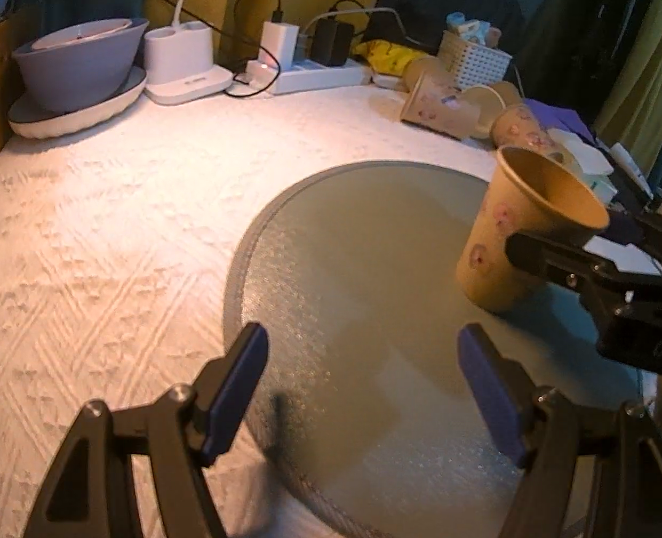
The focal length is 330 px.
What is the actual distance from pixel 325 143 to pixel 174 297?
0.660 feet

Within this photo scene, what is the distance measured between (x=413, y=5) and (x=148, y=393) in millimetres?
676

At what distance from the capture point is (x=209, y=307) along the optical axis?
0.155 metres

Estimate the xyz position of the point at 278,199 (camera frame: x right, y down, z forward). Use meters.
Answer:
(-0.036, -0.047, 0.217)

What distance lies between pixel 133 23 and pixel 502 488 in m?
0.490

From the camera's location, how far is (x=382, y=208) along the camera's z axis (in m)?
0.231

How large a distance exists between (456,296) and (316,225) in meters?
0.098

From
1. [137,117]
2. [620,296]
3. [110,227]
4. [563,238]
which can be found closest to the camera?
[620,296]

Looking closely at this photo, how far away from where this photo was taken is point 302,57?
1.250 feet

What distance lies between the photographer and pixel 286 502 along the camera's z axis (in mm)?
104

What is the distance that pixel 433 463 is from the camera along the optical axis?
0.120m

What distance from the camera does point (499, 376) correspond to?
0.262 ft

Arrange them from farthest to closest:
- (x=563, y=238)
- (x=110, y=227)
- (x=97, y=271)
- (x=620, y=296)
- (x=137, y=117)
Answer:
(x=137, y=117), (x=110, y=227), (x=97, y=271), (x=563, y=238), (x=620, y=296)

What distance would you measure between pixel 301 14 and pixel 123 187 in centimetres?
34.3

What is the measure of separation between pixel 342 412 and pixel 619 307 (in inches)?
4.53

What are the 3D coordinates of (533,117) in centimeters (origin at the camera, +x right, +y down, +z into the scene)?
(24.5, -18.3, 31.3)

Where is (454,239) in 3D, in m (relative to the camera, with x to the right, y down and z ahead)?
(0.089, -0.021, 0.224)

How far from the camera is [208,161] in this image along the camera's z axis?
23.5cm

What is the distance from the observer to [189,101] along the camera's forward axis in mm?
304

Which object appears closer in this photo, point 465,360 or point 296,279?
point 465,360

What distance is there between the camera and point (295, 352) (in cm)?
14.7

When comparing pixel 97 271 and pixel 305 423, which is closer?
pixel 305 423
